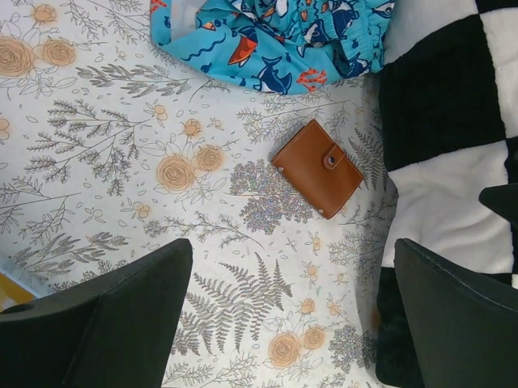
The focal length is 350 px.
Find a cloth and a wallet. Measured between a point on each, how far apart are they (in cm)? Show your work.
Cloth: at (277, 46), depth: about 42.9 cm
Wallet: at (311, 161), depth: about 42.8 cm
Offset across the image: about 14.8 cm
Depth offset = 42.9 - 42.8 = 0.1 cm
Distance = sqrt(offset across the image^2 + depth offset^2) = sqrt(14.8^2 + 0.1^2) = 14.8 cm
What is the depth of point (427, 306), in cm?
11.2
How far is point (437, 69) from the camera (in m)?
0.42
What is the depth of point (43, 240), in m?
0.32
